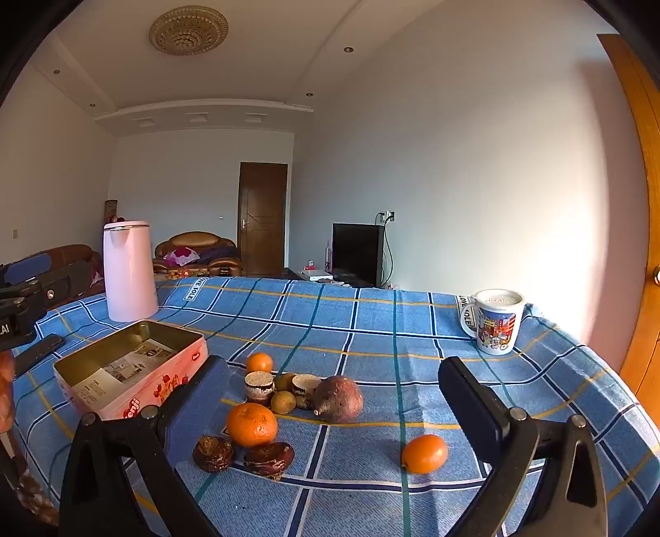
For this image, determine the depth of the spot at pixel column 232, row 110. approximately 302 cm
Measure how far the spot at pixel column 217, row 245 and the spot at pixel column 241, row 89 are from each other. approximately 241 cm
Given 300 cm, is the spot at pixel column 217, row 245 nearer the camera than that? (Y/N) N
The spot at pixel column 255, row 245 is how far from the camera? approximately 445 cm
quick q: the spot at pixel column 241, row 89 farther from cam than the spot at pixel column 266, row 103? (Y/N) N
From where the camera is, is the spot at pixel column 225, row 120 the more distant one compared to the spot at pixel column 184, row 268? (Y/N) Y
